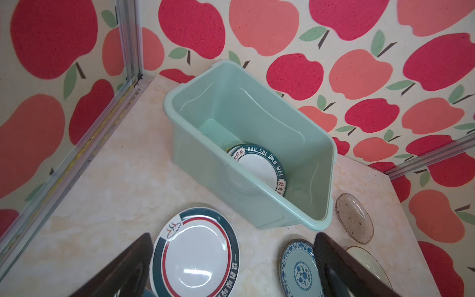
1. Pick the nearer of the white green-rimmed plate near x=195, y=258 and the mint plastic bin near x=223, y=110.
The white green-rimmed plate, I think.
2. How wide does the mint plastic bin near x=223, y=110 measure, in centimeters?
About 35.2 cm across.
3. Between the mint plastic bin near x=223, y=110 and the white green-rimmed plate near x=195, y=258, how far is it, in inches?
Straight line: 14.7 in.
